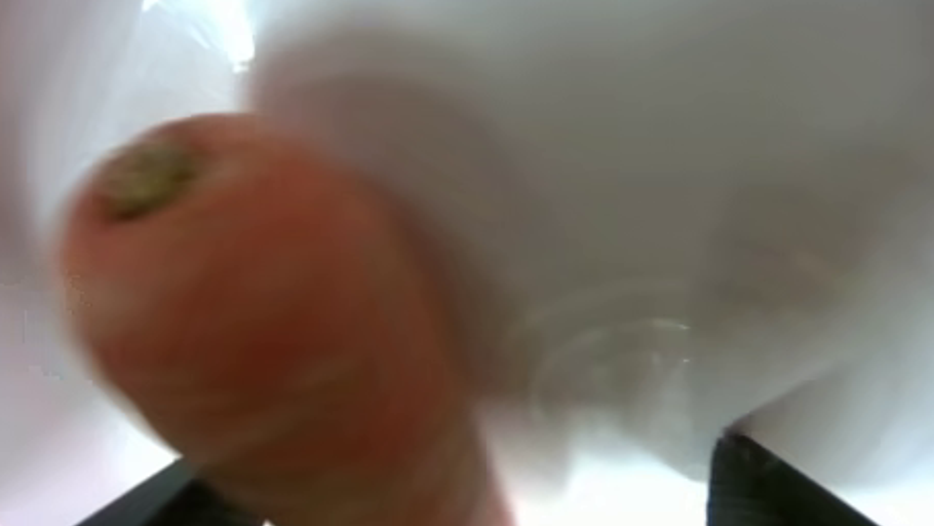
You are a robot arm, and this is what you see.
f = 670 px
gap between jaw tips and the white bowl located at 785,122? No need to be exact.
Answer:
6 cm
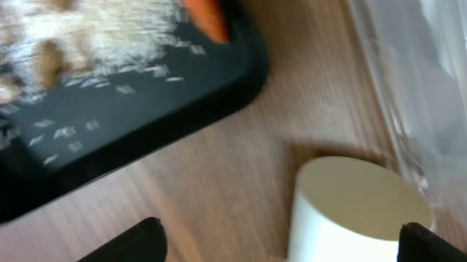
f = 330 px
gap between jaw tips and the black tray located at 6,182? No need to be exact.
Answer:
21 cm
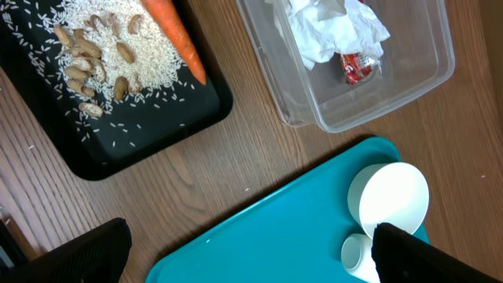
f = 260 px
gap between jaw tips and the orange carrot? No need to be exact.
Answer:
25 cm
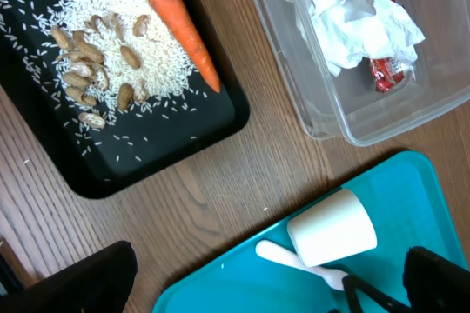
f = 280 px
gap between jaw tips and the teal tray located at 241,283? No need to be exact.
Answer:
29 cm
